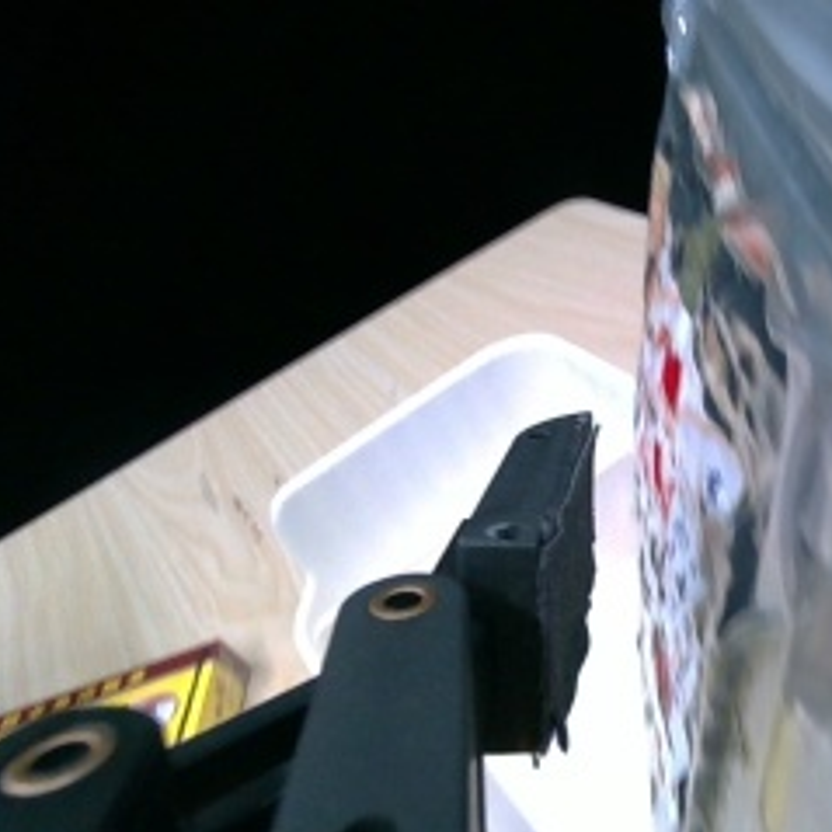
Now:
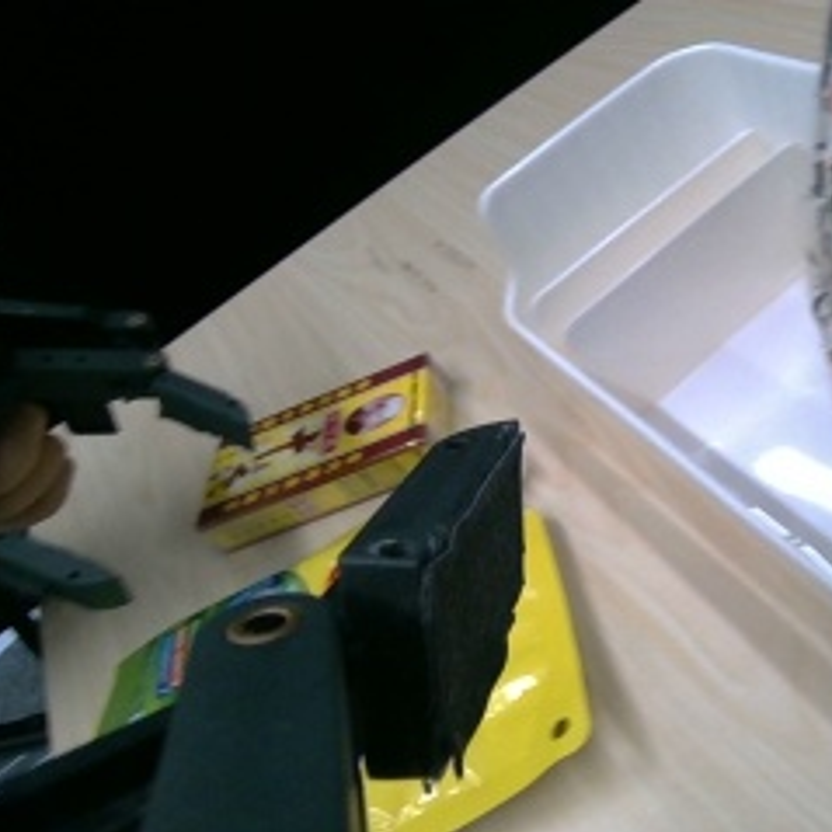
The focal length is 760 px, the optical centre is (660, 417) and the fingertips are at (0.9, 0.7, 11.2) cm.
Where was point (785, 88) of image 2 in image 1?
[614, 390]
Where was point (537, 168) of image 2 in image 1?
[344, 468]
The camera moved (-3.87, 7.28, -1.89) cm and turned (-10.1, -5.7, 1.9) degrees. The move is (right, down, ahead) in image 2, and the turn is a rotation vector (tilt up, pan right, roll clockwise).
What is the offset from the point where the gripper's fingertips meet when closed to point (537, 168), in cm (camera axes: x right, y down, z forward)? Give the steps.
Match in image 1: (344, 468)
Lens distortion: small
With the camera's turn undone = (344, 468) rotated by (10.1, 5.7, -1.9) degrees = (428, 343)
Disparity in y = 343 - 168 = 175 px
Pixels from centre = 343 - 417 = -74 px
Depth = (focal length * move down - pixels from centre * move ahead) / disparity = (760 * 7.28 - (-74) * (-1.89)) / 175 = (5532.8 - 139.86) / 175 = 5392.94 / 175 = 30.8 cm
Right of the camera = (x - centre x) * depth / focal length = (537 - 660) * 30.8 / 760 = -5.0 cm
Down from the camera = (y - centre y) * depth / focal length = (168 - 417) * 30.8 / 760 = -10.1 cm
Offset = (right, down, depth) - fingertips = (-5.0, -10.1, 30.8) - (0.9, 0.7, 11.2) = (-5.9, -10.8, 19.6) cm
Between the fingers? no
